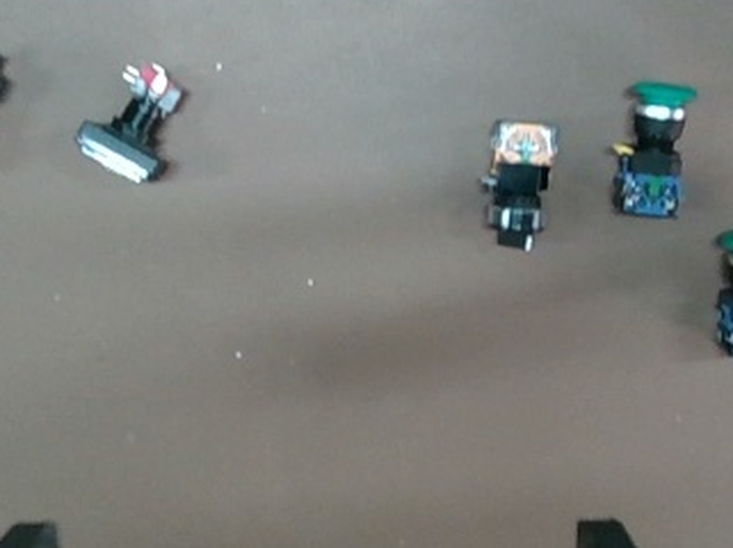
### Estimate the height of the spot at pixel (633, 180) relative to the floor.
Approximately 2.6 cm.

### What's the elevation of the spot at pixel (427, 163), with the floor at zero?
Approximately 0.0 cm.

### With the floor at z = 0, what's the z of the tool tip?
Approximately 39.6 cm.

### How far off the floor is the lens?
Approximately 54.6 cm.

